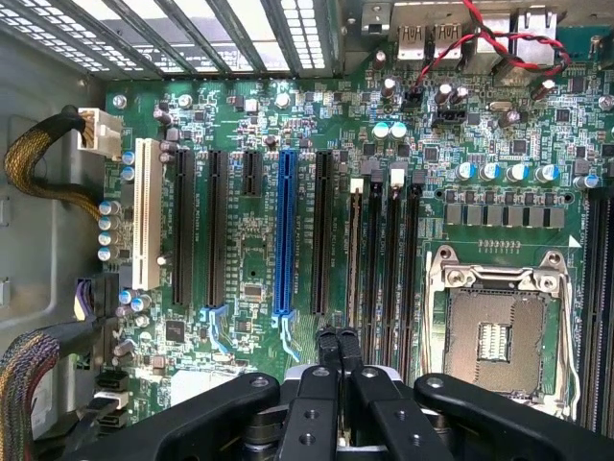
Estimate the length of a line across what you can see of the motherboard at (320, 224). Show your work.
Physical size ≈ 27.0 cm
Edges: (101, 226), (587, 223)
Size in pixels = √((587 − 101)² + (226 − 223)²) = 486 px
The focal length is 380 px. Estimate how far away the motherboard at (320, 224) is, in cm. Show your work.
Distance from the camera = focal length × physical size / size in pixels = 380 × 27.0 / 486 = 21.1 cm
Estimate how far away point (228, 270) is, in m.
0.222
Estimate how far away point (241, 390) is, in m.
0.096
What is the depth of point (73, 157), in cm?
21.6
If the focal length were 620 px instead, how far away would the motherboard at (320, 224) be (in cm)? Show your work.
Distance from the camera = focal length × physical size / size in pixels = 620 × 27.0 / 486 = 34.4 cm
